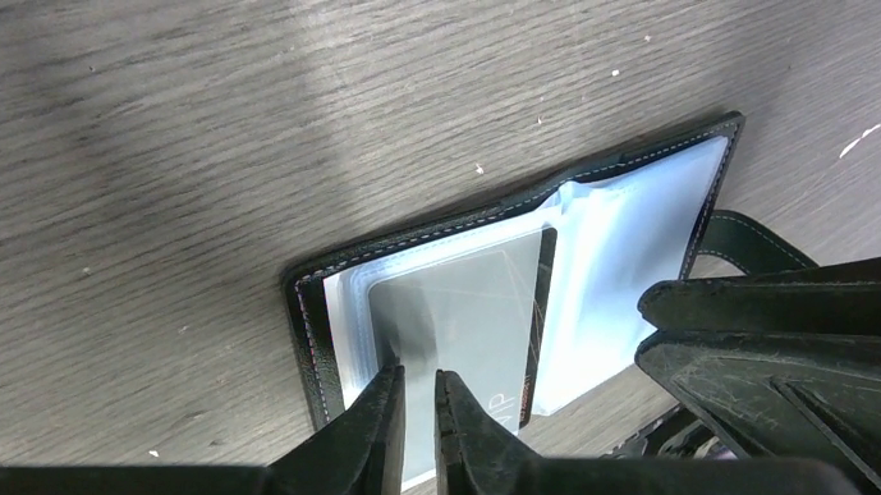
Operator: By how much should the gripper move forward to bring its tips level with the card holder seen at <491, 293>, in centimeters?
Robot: About 2.4 centimeters.
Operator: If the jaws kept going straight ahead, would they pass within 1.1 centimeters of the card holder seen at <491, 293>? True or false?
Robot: False.
